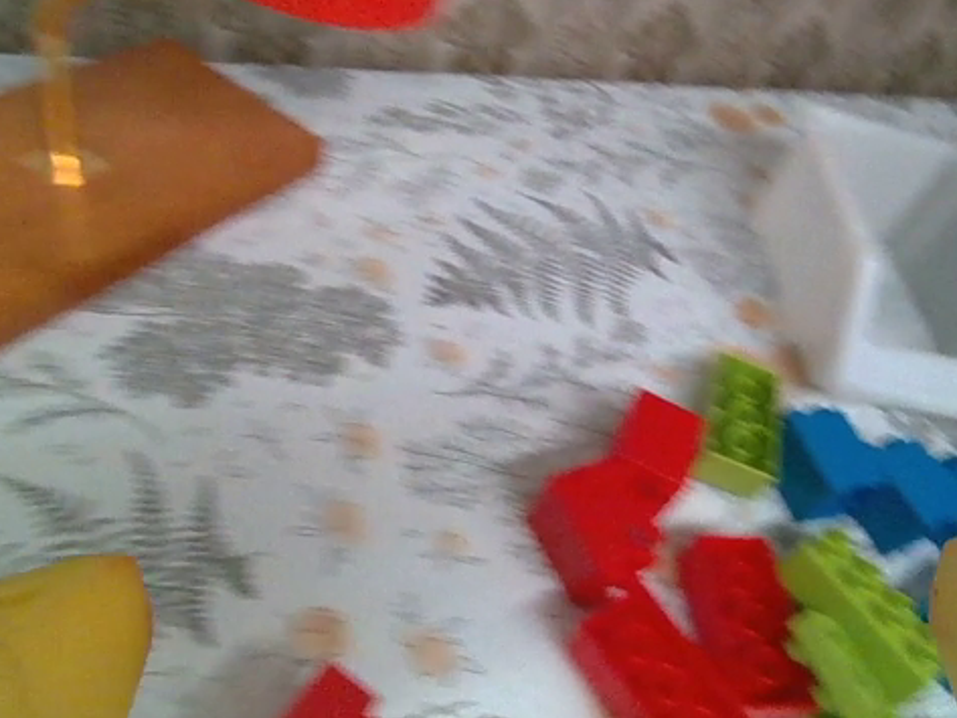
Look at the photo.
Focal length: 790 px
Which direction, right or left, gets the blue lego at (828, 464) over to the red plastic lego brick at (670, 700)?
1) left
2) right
1
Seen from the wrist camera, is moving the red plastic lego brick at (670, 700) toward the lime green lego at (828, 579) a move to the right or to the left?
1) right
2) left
1
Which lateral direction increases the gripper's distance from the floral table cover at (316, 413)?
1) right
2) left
1
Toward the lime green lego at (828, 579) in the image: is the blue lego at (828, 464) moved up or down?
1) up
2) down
2
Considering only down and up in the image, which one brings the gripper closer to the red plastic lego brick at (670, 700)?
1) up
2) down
2
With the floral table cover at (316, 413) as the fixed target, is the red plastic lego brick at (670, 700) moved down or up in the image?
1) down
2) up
2
